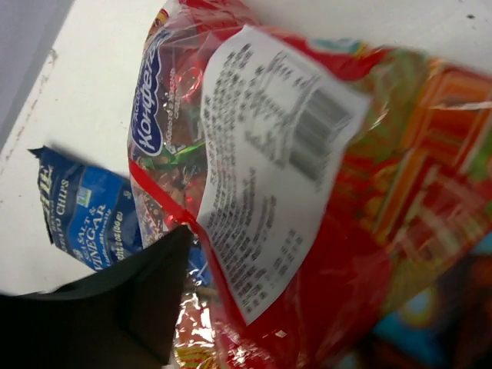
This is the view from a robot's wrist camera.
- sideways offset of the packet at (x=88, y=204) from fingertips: left by 18.0 centimetres
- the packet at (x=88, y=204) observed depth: 33.1 centimetres
